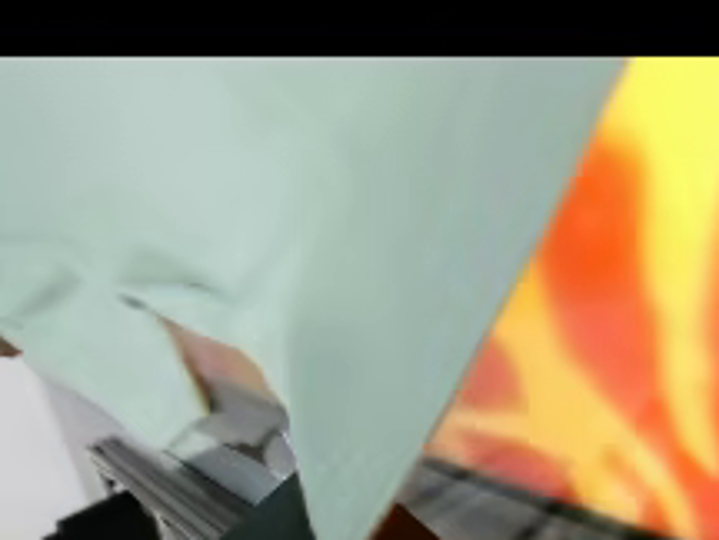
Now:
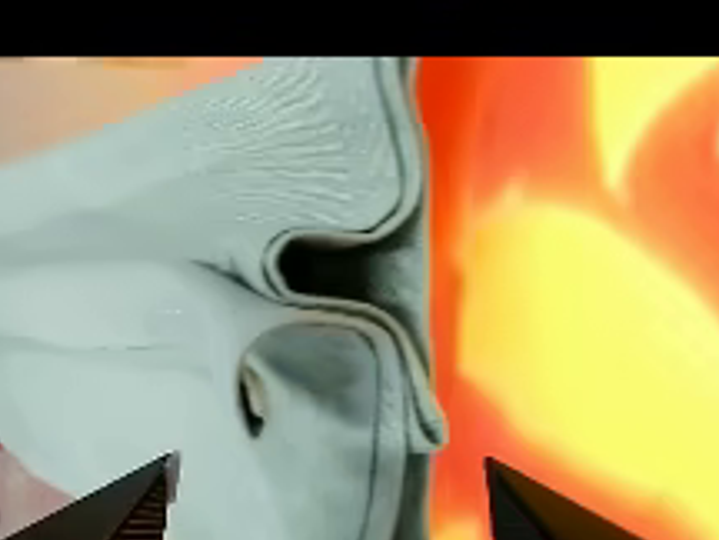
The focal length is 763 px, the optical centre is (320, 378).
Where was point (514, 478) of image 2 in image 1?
on the gripper
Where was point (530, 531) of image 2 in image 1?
on the gripper
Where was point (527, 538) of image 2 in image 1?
on the gripper
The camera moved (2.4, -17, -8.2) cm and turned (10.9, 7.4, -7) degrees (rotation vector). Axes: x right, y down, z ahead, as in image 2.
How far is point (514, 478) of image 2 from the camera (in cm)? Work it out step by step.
Match in image 1: it moves with the camera, so can't triangulate
Depth ≈ 18.4 cm
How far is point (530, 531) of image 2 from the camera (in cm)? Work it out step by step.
Match in image 1: it moves with the camera, so can't triangulate
Depth ≈ 16.5 cm
